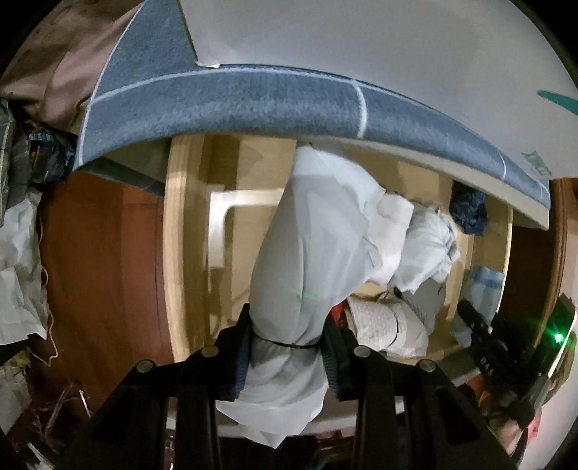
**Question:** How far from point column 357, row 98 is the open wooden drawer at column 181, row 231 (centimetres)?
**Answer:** 13.2 cm

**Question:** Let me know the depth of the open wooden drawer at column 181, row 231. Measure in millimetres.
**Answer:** 141 mm

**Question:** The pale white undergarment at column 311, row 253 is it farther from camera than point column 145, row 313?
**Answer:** No

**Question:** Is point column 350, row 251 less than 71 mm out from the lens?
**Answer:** No

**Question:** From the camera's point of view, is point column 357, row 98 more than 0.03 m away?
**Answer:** Yes

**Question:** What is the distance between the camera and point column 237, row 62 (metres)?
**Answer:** 0.066 m

